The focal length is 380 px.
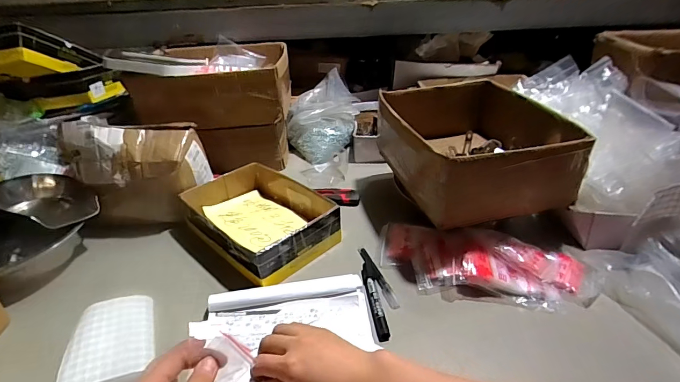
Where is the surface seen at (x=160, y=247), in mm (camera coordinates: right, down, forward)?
(-312, 99, 665)

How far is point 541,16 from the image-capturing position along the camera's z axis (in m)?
0.930

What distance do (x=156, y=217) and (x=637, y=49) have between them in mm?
892

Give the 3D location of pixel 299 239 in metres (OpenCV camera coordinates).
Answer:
(-0.061, 0.074, 0.580)

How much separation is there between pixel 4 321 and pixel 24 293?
4.8 centimetres

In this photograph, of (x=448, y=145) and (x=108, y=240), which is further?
(x=448, y=145)

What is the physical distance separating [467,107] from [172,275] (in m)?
0.631

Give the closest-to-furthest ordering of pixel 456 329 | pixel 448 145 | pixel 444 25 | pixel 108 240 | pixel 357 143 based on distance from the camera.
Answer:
pixel 456 329, pixel 108 240, pixel 448 145, pixel 357 143, pixel 444 25

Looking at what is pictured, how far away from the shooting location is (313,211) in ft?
2.268

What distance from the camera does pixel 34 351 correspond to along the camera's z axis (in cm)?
49.4

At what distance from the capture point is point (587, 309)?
20.37 inches

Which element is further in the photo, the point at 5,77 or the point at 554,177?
the point at 5,77

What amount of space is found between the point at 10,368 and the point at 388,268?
0.511 m

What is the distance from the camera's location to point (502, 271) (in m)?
0.547

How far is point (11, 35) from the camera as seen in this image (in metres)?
0.736

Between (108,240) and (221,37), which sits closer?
(108,240)

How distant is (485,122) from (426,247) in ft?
1.071

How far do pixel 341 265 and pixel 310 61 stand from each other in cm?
69.3

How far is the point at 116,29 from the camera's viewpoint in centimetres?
92.4

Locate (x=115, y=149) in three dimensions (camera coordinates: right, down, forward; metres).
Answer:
(-0.376, -0.070, 0.638)

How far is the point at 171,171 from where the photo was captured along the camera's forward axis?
0.646 meters

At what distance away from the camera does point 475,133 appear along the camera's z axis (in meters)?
0.784

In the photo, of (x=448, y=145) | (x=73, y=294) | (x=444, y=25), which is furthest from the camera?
(x=444, y=25)
